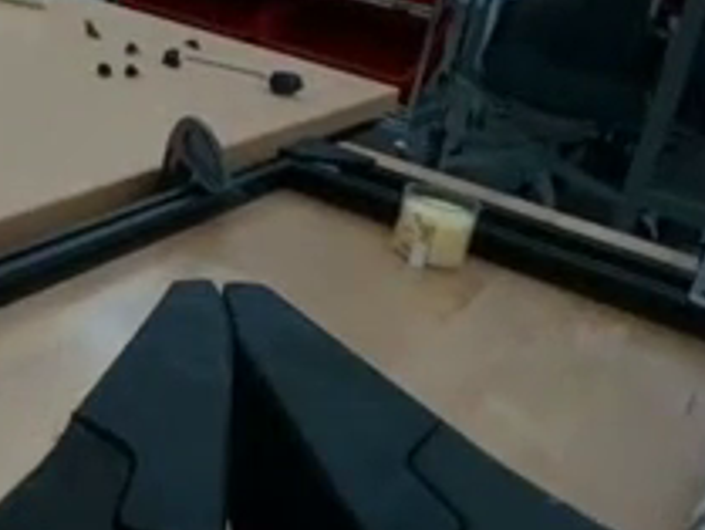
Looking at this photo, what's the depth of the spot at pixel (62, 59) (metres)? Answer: 0.97m.
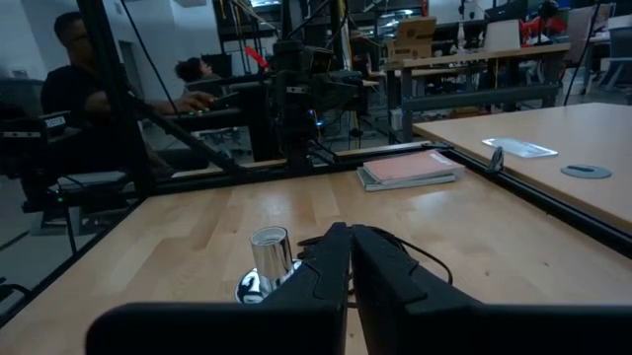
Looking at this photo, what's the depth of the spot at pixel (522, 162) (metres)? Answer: 0.68m.
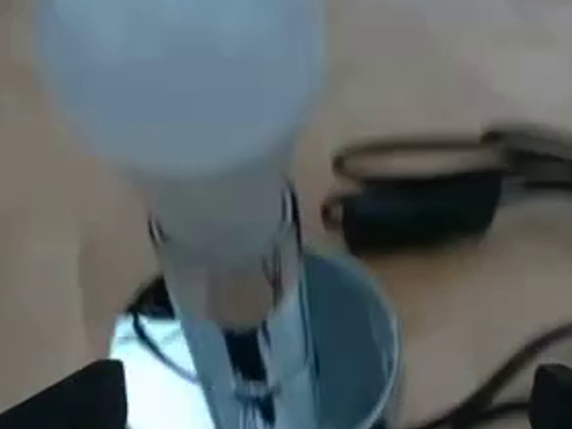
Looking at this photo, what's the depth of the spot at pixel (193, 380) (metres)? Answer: 0.21m.
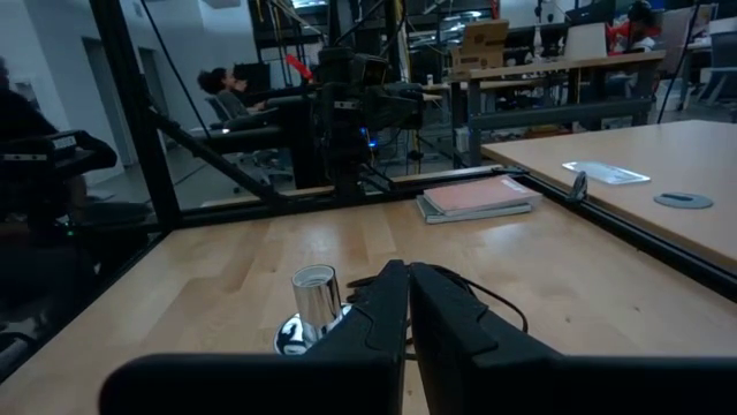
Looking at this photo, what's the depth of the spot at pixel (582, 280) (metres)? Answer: 0.42m.
